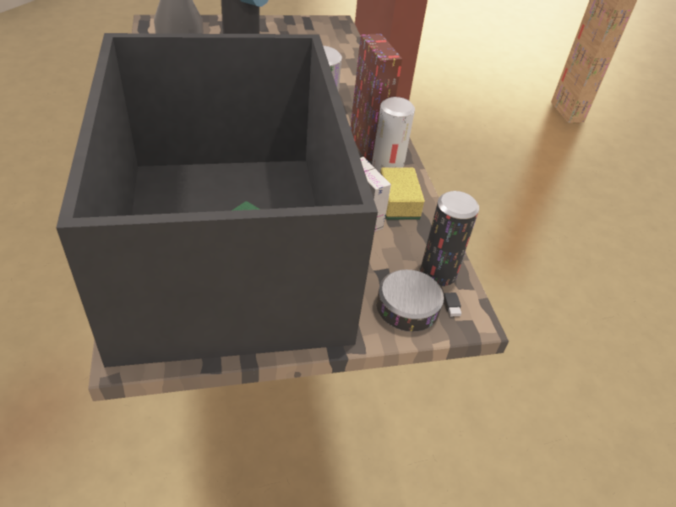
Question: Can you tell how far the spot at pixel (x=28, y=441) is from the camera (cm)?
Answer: About 139.0 cm.

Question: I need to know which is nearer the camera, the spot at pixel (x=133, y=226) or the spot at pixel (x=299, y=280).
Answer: The spot at pixel (x=133, y=226) is closest.

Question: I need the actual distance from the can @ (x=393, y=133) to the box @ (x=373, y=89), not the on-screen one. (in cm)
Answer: I'd say 8.5 cm.

